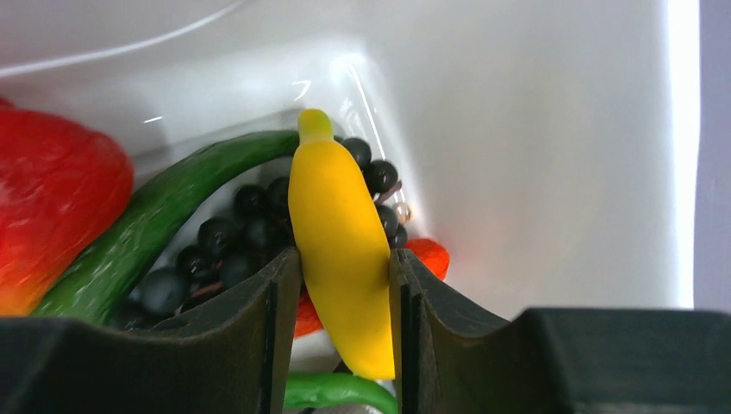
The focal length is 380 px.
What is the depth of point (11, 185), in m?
0.107
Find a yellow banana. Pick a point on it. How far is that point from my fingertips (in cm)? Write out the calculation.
Where the fingertips would meet: at (345, 254), depth ≈ 14.9 cm
Yellow banana: at (340, 241), depth ≈ 13.9 cm
Forward = object depth − fingertip depth = 13.9 − 14.9 = -1.0 cm
Right of the fingertips ≈ -0.1 cm
Down from the fingertips ≈ -0.6 cm
Distance = √(forward² + right² + down²) = √((-1.0)² + (-0.1)² + (-0.6)²) = 1.2 cm
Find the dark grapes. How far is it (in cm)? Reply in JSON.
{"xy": [224, 241], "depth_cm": 16.4}
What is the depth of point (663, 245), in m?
0.134
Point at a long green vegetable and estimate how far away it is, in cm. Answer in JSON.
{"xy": [138, 246], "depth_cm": 14.8}
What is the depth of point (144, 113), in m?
0.164
